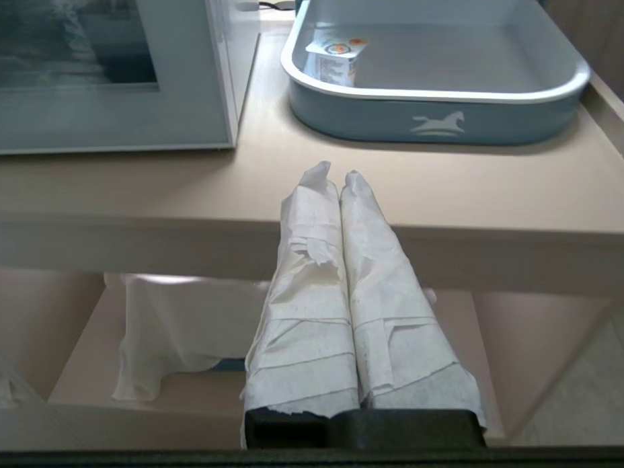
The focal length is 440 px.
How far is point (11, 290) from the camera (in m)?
0.72
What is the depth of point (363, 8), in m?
0.71
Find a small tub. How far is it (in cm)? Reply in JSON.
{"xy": [473, 76], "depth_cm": 59.5}
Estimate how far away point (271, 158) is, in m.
0.48
